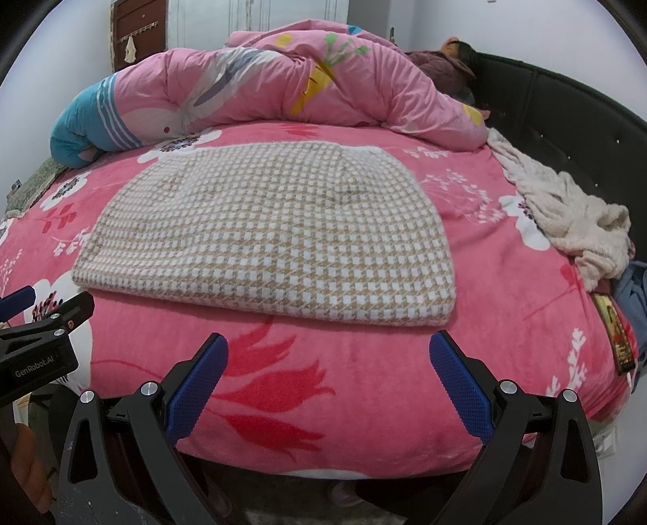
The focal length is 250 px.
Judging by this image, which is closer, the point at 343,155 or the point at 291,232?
the point at 291,232

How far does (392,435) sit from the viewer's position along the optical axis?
6.41 inches

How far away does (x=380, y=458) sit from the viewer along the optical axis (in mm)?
159

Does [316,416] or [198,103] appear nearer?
[316,416]

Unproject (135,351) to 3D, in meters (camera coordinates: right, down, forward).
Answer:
(-0.184, 0.086, 0.186)

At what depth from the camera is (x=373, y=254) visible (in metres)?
0.242

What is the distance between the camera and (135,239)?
0.250 meters

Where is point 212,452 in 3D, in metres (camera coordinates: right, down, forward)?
(-0.100, 0.166, 0.160)

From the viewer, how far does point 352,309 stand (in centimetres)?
21.2

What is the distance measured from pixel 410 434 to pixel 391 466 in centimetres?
4.0

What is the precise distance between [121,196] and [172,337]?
25.1 centimetres

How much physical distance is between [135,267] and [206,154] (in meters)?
0.218

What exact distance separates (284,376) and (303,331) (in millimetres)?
44

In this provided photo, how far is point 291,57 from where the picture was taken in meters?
0.522

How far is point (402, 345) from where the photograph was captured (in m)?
0.208

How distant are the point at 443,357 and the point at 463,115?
0.731 meters

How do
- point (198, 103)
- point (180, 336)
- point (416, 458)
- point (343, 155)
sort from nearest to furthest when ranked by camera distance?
point (416, 458)
point (180, 336)
point (343, 155)
point (198, 103)

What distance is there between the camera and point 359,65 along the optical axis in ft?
1.698

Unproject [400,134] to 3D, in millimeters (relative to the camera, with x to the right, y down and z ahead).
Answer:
(212, -356, 616)

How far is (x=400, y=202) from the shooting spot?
0.291 metres

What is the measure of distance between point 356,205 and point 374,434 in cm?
23.6

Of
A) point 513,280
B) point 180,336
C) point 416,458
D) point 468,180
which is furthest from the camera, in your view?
point 468,180

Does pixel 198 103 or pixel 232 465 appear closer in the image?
pixel 232 465
